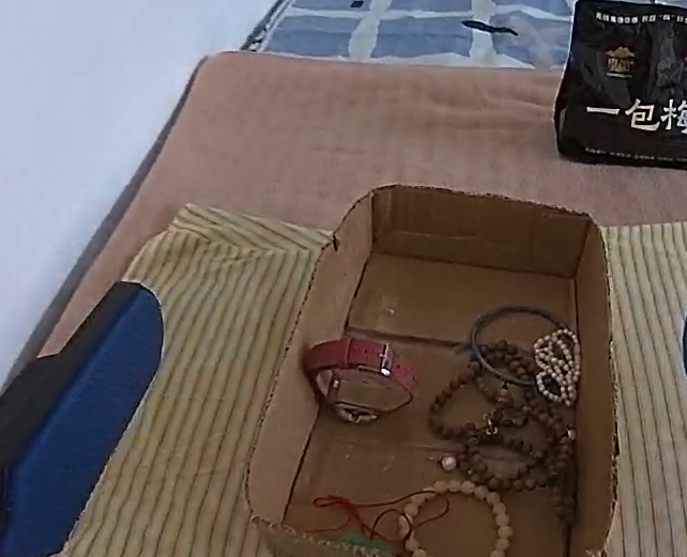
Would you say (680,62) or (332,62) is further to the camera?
(332,62)

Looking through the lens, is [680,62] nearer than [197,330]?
No

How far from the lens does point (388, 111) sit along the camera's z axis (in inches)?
25.72

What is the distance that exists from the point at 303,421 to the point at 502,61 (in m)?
0.538

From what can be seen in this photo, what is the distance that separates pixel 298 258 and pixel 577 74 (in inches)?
11.35

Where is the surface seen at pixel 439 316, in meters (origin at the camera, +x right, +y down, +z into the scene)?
(0.065, 0.027, 0.451)

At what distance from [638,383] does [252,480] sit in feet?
0.829

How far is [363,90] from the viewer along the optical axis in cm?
68.5

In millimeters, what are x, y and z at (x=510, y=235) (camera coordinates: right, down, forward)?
(119, -29, 462)

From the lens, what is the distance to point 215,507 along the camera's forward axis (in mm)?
368

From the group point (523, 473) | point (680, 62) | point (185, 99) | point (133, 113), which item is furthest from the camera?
point (185, 99)

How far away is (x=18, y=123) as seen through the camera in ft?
1.392

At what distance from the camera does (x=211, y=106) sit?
663 millimetres

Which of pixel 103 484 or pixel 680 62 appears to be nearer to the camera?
pixel 103 484

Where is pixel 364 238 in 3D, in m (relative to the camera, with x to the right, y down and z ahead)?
(0.015, -0.029, 0.479)

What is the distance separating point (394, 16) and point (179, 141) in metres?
0.404

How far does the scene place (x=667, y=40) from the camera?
19.85 inches

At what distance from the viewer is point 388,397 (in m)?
0.384

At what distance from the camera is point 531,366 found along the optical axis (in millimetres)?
415

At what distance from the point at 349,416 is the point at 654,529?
19.3cm

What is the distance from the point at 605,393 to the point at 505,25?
0.620 metres

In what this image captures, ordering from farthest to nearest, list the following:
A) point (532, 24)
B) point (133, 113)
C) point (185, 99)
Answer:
point (532, 24)
point (185, 99)
point (133, 113)

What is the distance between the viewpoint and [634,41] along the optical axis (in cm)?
51.1
